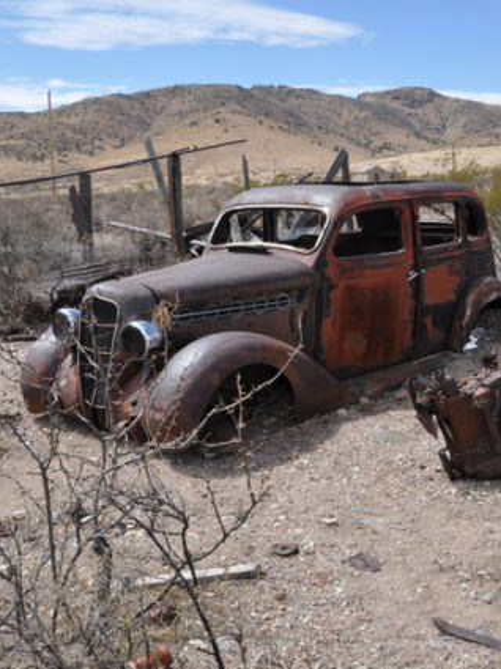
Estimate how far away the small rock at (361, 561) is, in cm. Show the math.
Endpoints: (343, 560), (382, 566)
Physical span ~ 18.3 cm
Span in the image = sqrt((382 - 343)**2 + (566 - 560)**2) = 39 px
Focal length ~ 740 px
Depth = focal length * physical span / span in the image = 740 * 18.3 / 39 = 347.2 cm
